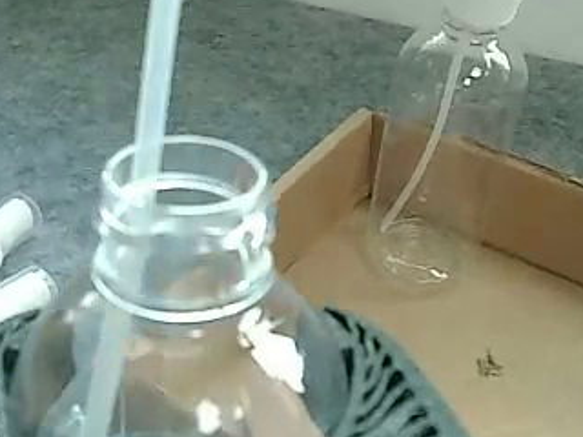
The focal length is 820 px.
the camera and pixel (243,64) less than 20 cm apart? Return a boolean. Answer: False
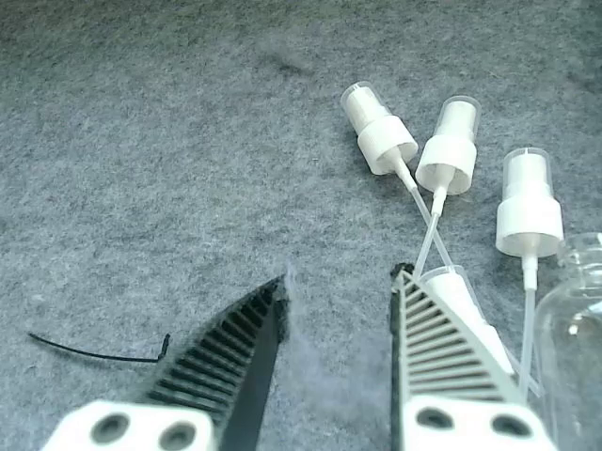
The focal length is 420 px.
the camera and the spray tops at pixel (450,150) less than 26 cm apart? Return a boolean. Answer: True
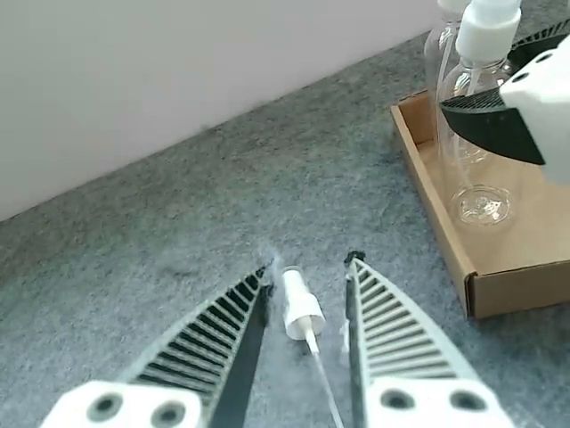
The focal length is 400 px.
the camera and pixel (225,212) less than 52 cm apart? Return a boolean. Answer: True
